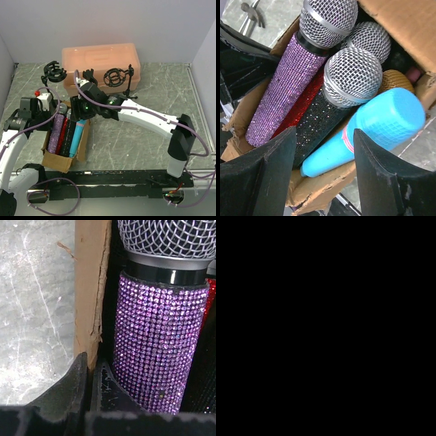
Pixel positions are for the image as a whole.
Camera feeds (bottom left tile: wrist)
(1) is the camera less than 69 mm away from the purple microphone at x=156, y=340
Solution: No.
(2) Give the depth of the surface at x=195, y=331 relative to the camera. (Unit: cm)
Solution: About 12 cm.
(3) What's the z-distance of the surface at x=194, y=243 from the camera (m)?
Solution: Approximately 0.10 m.
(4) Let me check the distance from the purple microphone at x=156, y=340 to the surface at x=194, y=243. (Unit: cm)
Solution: The distance is about 4 cm.
